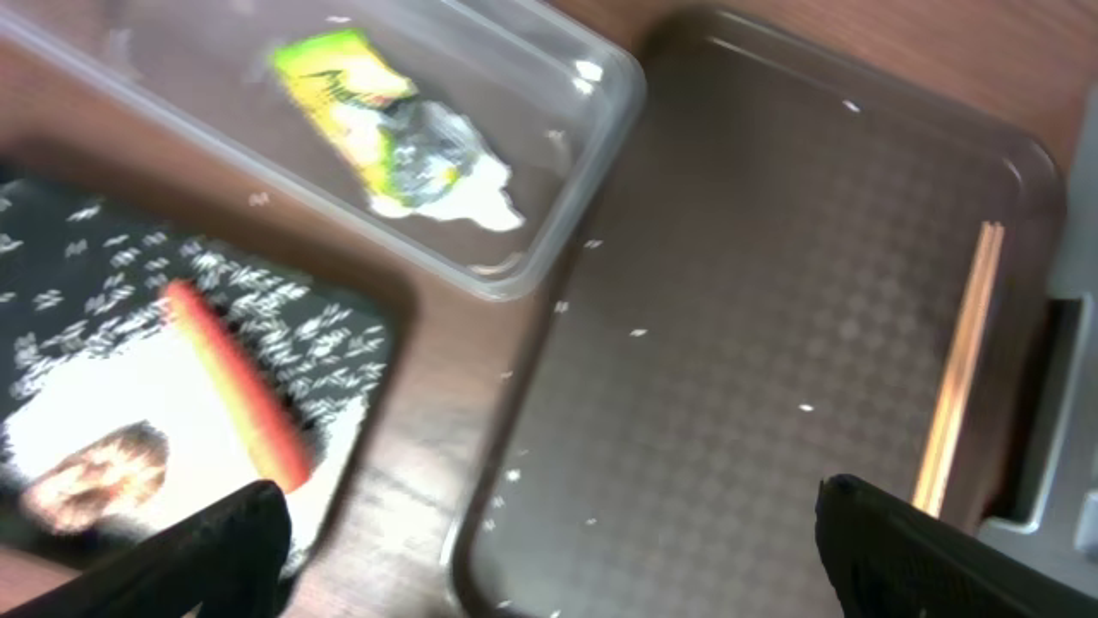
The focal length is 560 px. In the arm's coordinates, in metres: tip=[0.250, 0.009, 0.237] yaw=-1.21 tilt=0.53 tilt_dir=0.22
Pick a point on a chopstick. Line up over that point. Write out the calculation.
Chopstick: at (963, 357)
Spot straight below the gripper: (517, 392)
Gap right in the picture ≈ 0.286 m
Gap up in the picture ≈ 0.024 m
Picture right, in the arm's axes = (cos(yaw), sin(yaw)) = (cos(-1.21), sin(-1.21)) = (0.353, -0.936)
Picture up, in the arm's axes = (-sin(yaw), cos(yaw)) = (0.936, 0.353)
Move = gap right × picture right + gap up × picture up = 0.286 × (0.353, -0.936) + 0.024 × (0.936, 0.353) = (0.123, -0.259) m
New position = tip + move = (0.250, 0.009) + (0.123, -0.259) = (0.373, -0.250) m
Length of the move = √(0.123² + (-0.259)²) = 0.287 m
Already lined up (within 0.02 m)? 0.287 ≥ 0.02, so no
